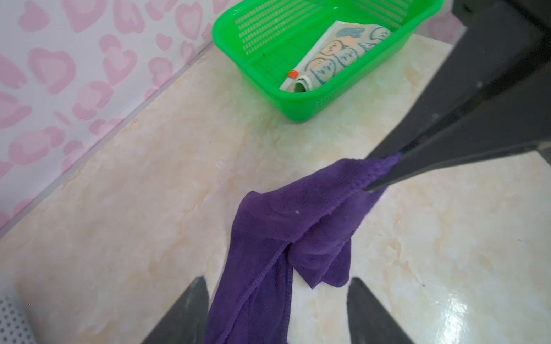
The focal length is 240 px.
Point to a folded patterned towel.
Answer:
(341, 50)

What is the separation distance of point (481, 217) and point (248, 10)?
49.4 centimetres

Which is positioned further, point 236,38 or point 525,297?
point 236,38

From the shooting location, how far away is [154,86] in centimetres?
50.7

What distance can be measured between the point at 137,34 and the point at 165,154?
0.735ft

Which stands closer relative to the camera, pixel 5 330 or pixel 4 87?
pixel 5 330

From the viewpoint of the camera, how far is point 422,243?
321 millimetres

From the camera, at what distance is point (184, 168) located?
40.3cm

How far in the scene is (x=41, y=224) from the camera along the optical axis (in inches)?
14.98

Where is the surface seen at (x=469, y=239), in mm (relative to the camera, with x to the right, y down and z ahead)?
(253, 82, 318)

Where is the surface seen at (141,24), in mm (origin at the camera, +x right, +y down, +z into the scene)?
(-252, -260, 429)

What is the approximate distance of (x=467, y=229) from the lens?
0.323m

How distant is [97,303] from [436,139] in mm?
415

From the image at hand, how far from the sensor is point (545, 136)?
2.87 inches

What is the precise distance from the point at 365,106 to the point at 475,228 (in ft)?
0.762

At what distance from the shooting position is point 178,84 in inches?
19.40

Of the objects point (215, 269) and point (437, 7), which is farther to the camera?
point (437, 7)

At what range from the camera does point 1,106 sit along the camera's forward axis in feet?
1.092
